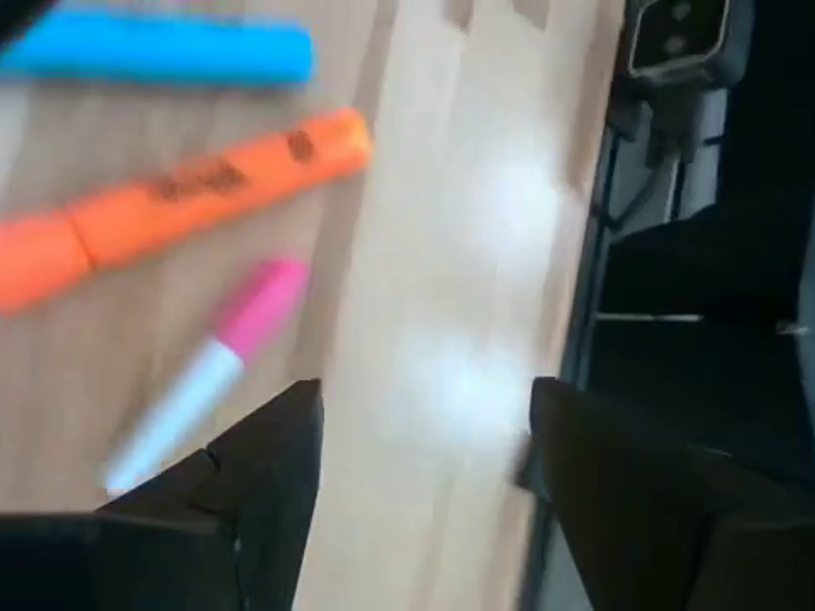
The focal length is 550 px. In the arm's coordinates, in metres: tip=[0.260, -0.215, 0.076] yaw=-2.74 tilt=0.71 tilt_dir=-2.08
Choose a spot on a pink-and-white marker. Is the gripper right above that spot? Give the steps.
Pink-and-white marker: at (201, 377)
Spot straight below the gripper: (249, 380)
Offset right in the image ~ -0.020 m
Offset up in the image ~ 0.002 m
Image right, in the arm's axes = (cos(yaw), sin(yaw)) = (cos(-2.74), sin(-2.74)) = (-0.920, -0.391)
Image up, in the arm's axes = (-sin(yaw), cos(yaw)) = (0.391, -0.920)
Move = offset right * image right + offset up * image up = -0.020 * (-0.920, -0.391) + 0.002 * (0.391, -0.920) = (0.019, 0.006) m
Goal = tip + move = (0.260, -0.215) + (0.019, 0.006) = (0.279, -0.209) m
Length of the move = sqrt(0.019**2 + 0.006**2) = 0.01992 m
Lined up (within 0.02 m)? 0.01992 < 0.02, so yes
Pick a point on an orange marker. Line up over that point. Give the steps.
Orange marker: at (160, 204)
Spot straight below the gripper: (249, 380)
Offset right in the image ~ -0.036 m
Offset up in the image ~ 0.054 m
Image right, in the arm's axes = (cos(yaw), sin(yaw)) = (cos(-2.74), sin(-2.74)) = (-0.920, -0.391)
Image up, in the arm's axes = (-sin(yaw), cos(yaw)) = (0.391, -0.920)
Move = offset right * image right + offset up * image up = -0.036 * (-0.920, -0.391) + 0.054 * (0.391, -0.920) = (0.054, -0.036) m
Goal = tip + move = (0.260, -0.215) + (0.054, -0.036) = (0.314, -0.251) m
Length of the move = sqrt(0.054**2 + (-0.036)**2) = 0.065 m
Already lined up (within 0.02 m)? 0.065 >= 0.02, so no
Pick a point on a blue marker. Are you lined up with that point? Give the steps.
Blue marker: at (150, 53)
Spot straight below the gripper: (249, 380)
Offset right in the image ~ -0.041 m
Offset up in the image ~ 0.092 m
Image right, in the arm's axes = (cos(yaw), sin(yaw)) = (cos(-2.74), sin(-2.74)) = (-0.920, -0.391)
Image up, in the arm's axes = (-sin(yaw), cos(yaw)) = (0.391, -0.920)
Move = offset right * image right + offset up * image up = -0.041 * (-0.920, -0.391) + 0.092 * (0.391, -0.920) = (0.074, -0.069) m
Goal = tip + move = (0.260, -0.215) + (0.074, -0.069) = (0.334, -0.284) m
Length of the move = sqrt(0.074**2 + (-0.069)**2) = 0.101 m
Lined up (within 0.02 m)? 0.101 >= 0.02, so no
